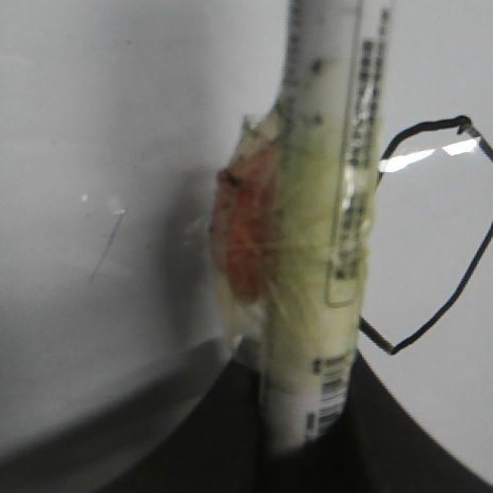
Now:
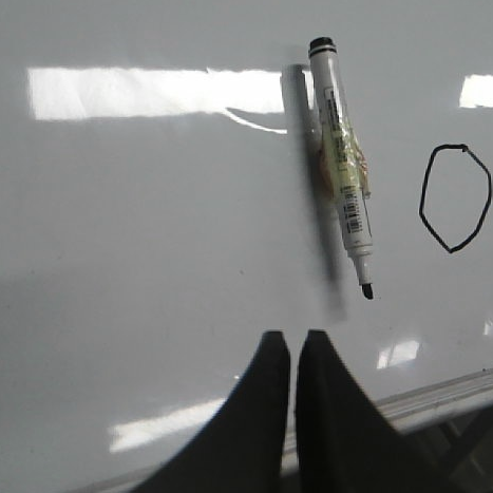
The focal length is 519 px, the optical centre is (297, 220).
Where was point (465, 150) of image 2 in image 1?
[463, 129]
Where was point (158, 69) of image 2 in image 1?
out of view
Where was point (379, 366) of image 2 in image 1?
out of view
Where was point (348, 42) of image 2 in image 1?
out of view
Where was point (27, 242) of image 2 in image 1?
out of view
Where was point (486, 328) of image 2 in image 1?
hidden
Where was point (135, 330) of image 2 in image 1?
out of view
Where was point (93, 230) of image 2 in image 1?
out of view
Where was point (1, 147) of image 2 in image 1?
out of view
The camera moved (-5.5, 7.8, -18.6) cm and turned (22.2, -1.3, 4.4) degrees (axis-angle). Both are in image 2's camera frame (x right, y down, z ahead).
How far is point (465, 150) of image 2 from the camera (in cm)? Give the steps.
Same point in image 1: (463, 129)
Lens distortion: small
Without the rotation = (463, 129) rotated by (-22.2, 1.3, -4.4) degrees = (477, 319)
Disparity in y = 319 − 150 = 169 px
Pixels from centre = 319 − 220 = 99 px
Depth = (focal length × move down − pixels from centre × move ahead) / disparity = (519 × 7.8 − 99 × (-18.6)) / 169 = (4048.2 − (-1841.4)) / 169 = 5889.6 / 169 = 34.8 cm
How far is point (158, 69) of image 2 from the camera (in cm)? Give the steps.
Same point in image 1: out of view, so can't triangulate
Depth ≈ 25.8 cm
